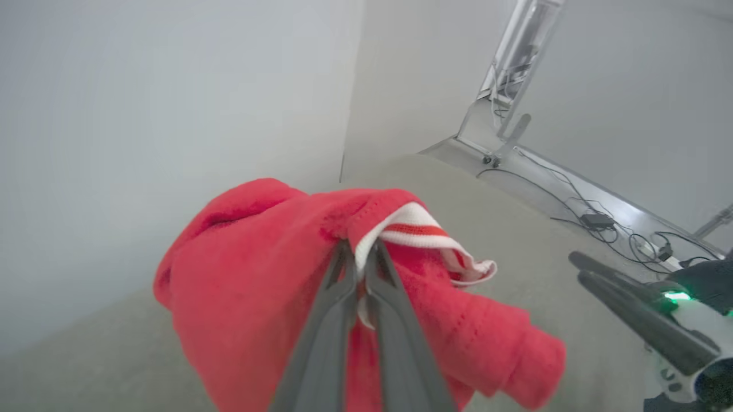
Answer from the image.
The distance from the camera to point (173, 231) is 14.8 inches.
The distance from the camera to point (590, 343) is 11.8 inches.
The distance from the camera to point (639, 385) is 10.7 inches.
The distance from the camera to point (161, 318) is 9.4 inches.
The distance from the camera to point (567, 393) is 10.0 inches.
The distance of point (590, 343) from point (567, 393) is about 3.0 inches.
